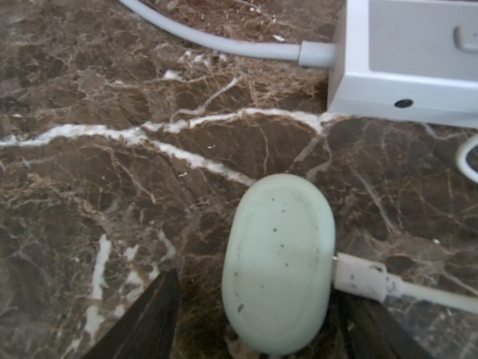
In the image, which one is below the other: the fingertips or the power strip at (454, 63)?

the fingertips

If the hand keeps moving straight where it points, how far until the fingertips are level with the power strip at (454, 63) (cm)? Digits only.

4

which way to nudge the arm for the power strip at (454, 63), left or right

right

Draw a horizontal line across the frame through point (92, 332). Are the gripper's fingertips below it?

no

